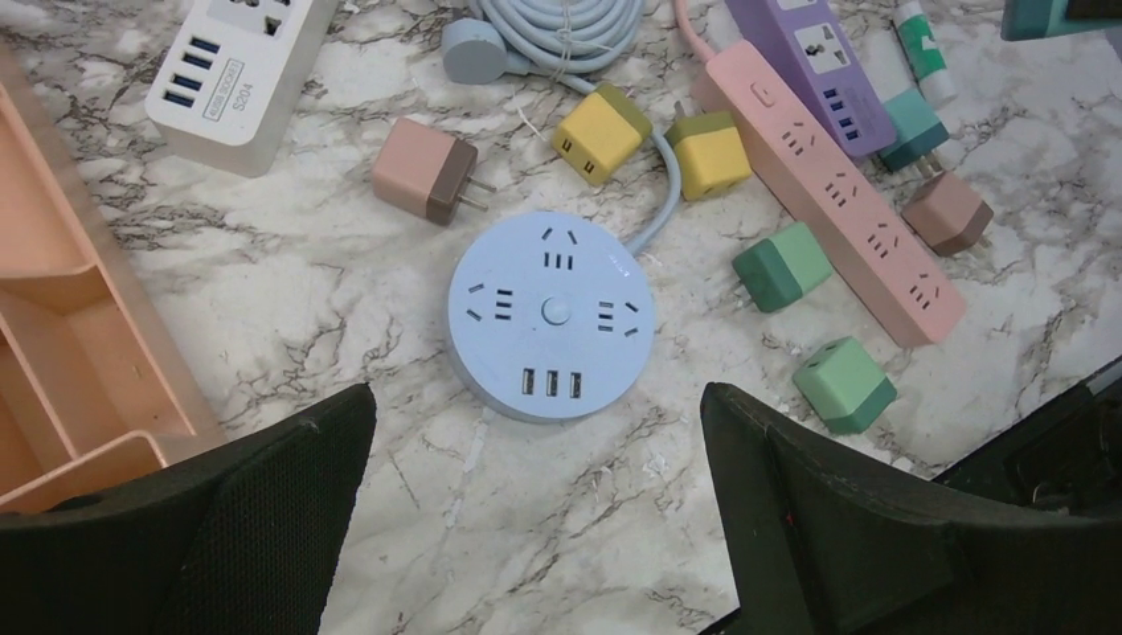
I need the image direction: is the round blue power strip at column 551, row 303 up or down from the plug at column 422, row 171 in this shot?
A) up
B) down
B) down

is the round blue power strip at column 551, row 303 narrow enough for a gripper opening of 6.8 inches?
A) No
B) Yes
B) Yes

